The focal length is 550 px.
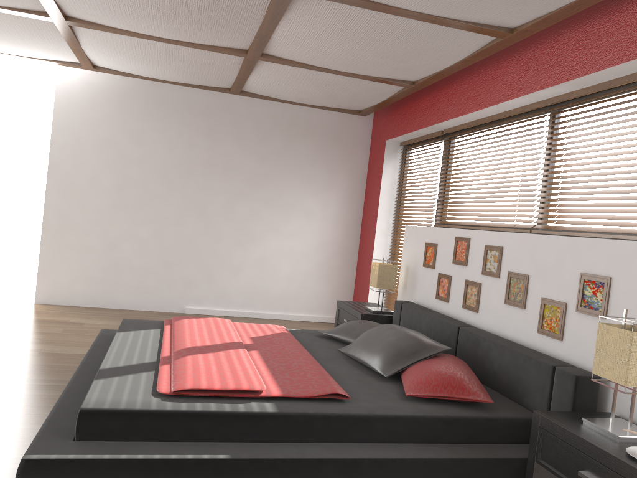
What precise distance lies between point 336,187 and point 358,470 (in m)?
4.40

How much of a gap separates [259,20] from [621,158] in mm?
2292

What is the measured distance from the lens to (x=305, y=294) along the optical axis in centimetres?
633

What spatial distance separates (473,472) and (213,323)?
2.02 meters

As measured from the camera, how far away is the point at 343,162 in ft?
20.9

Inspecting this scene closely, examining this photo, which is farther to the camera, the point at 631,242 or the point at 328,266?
the point at 328,266

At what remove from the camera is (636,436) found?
83.2 inches

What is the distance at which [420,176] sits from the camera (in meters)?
5.58

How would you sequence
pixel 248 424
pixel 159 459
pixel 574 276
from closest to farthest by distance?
pixel 159 459 < pixel 248 424 < pixel 574 276

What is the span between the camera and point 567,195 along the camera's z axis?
3.46 metres

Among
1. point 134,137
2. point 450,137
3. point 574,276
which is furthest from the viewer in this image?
point 134,137

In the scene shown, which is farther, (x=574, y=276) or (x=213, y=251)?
(x=213, y=251)

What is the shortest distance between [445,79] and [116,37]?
2.68 metres

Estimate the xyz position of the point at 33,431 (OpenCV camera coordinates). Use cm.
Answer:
(-135, 91, 260)

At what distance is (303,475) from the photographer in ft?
7.15

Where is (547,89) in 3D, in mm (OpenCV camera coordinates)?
(1412, -921, 3398)

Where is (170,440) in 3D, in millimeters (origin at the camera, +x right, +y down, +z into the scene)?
(-593, 808, 2216)

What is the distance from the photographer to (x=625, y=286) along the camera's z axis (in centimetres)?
252

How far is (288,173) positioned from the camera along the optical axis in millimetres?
6210

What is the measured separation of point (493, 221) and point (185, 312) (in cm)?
344

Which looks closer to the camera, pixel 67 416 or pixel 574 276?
pixel 67 416

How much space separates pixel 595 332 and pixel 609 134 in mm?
1210

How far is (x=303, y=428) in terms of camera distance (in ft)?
7.71
